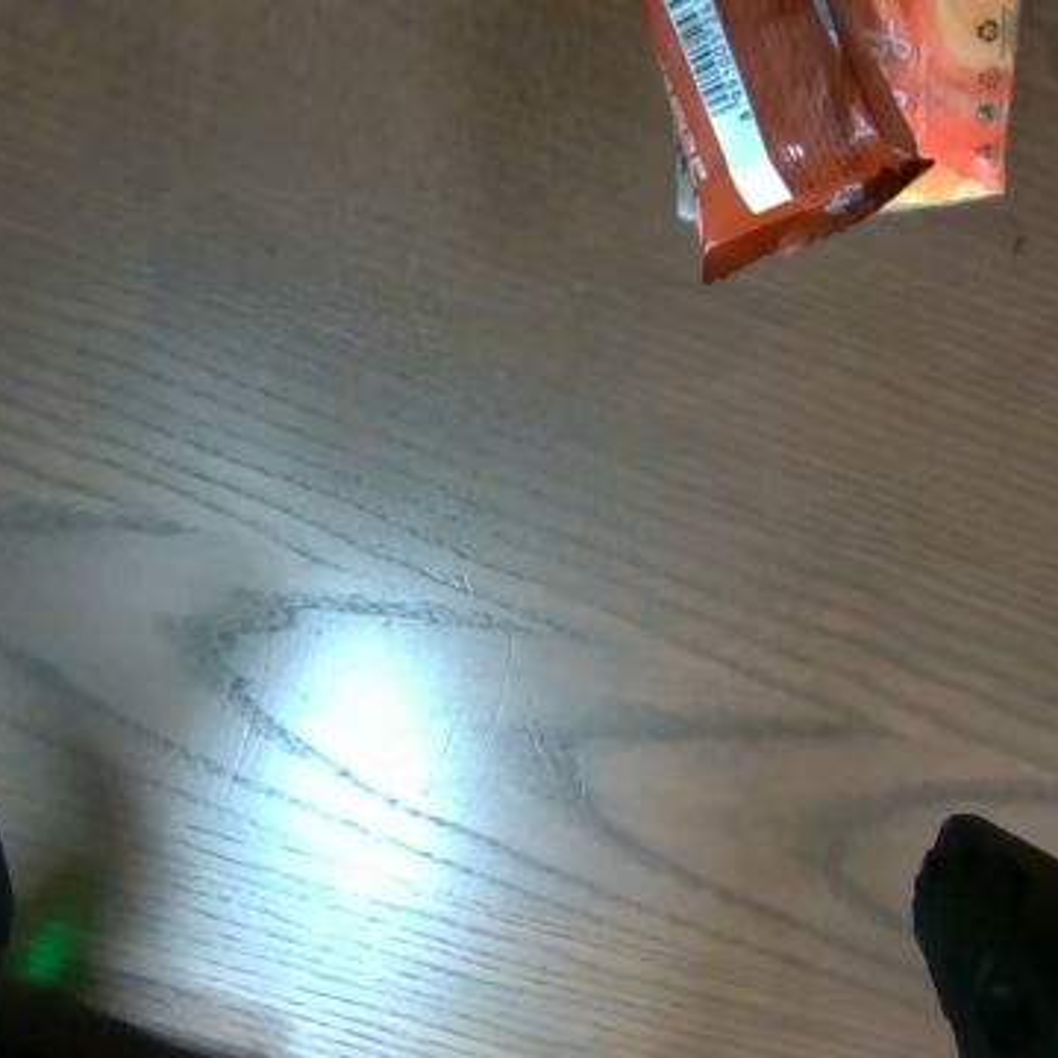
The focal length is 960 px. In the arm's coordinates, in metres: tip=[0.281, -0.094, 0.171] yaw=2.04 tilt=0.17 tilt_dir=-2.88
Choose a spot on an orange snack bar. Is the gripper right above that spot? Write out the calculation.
Orange snack bar: pixel (800, 201)
Going straight down, the gripper lands at: (433, 466)
Error right in the picture: about 0.076 m
Error up in the picture: about 0.069 m
Picture right, in the arm's axes = (cos(yaw), sin(yaw)) = (cos(2.04), sin(2.04)) = (-0.452, 0.892)
Picture up, in the arm's axes = (-sin(yaw), cos(yaw)) = (-0.892, -0.452)
Move = error right * picture right + error up * picture up = 0.076 * (-0.452, 0.892) + 0.069 * (-0.892, -0.452) = (-0.096, 0.037) m
Goal = tip + move = (0.281, -0.094) + (-0.096, 0.037) = (0.185, -0.057) m
Length of the move = sqrt((-0.096)^2 + 0.037^2) = 0.103 m
Lined up (within 0.02 m)? 0.103 >= 0.02, so no
